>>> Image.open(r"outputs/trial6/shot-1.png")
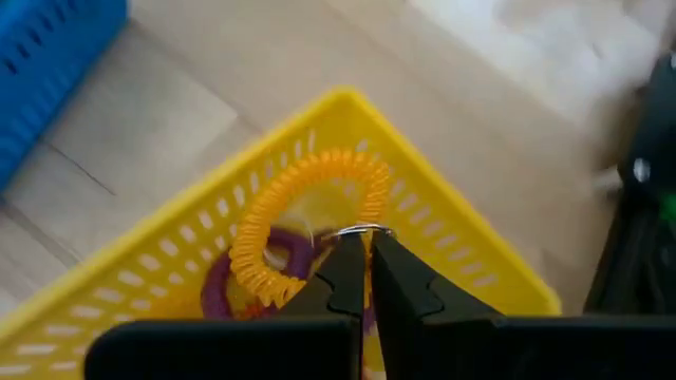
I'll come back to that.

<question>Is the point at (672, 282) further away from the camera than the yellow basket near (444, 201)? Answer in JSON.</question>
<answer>{"result": true}</answer>
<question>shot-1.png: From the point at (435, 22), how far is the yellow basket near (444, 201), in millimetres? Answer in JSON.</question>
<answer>{"result_mm": 160}</answer>
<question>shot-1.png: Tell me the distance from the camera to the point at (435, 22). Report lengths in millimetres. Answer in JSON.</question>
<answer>{"result_mm": 229}</answer>
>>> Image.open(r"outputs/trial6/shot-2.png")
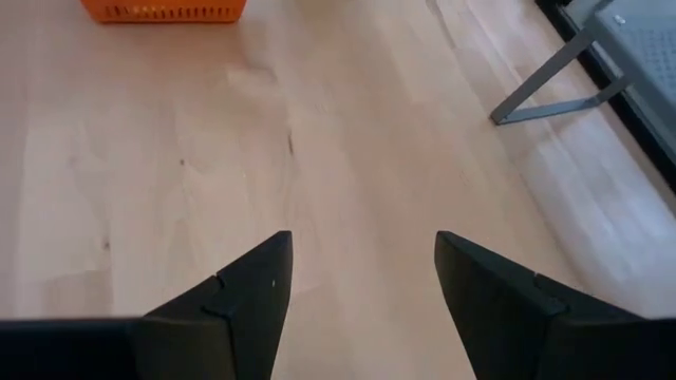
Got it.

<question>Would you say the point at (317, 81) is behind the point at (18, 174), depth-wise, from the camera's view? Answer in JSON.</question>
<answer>{"result": true}</answer>
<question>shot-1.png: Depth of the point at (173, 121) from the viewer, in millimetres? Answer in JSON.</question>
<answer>{"result_mm": 167}</answer>
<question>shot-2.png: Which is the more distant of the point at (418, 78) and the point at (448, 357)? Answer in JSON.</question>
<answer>{"result": "point at (418, 78)"}</answer>
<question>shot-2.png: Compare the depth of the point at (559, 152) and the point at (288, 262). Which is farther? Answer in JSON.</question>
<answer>{"result": "point at (559, 152)"}</answer>
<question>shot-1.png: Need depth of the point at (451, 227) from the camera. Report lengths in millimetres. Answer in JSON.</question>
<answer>{"result_mm": 128}</answer>
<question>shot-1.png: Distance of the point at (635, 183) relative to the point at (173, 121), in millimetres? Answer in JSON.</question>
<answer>{"result_mm": 251}</answer>
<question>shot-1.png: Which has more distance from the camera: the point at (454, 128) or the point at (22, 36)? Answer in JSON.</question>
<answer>{"result": "point at (454, 128)"}</answer>
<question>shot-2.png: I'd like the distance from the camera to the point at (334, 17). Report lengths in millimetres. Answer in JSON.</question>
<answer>{"result_mm": 393}</answer>
